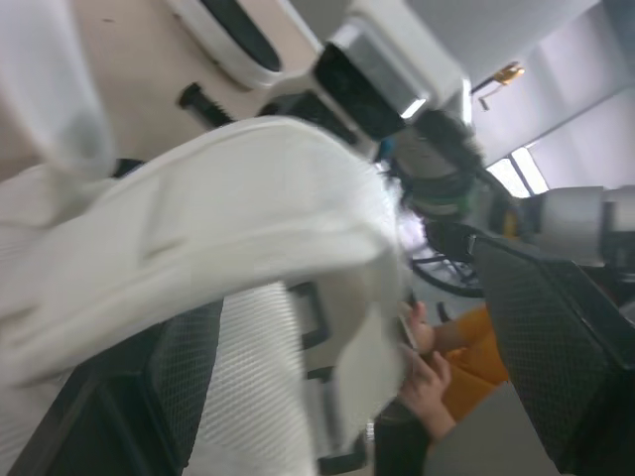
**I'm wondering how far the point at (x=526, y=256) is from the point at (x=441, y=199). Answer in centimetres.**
Approximately 23 centimetres

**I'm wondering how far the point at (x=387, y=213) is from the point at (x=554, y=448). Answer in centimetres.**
Approximately 5 centimetres

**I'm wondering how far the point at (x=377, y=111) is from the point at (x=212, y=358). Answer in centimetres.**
Approximately 11 centimetres

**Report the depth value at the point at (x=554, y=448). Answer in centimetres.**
Approximately 7 centimetres

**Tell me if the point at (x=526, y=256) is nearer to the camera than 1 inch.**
No

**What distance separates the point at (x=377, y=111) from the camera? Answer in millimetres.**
Approximately 150 millimetres

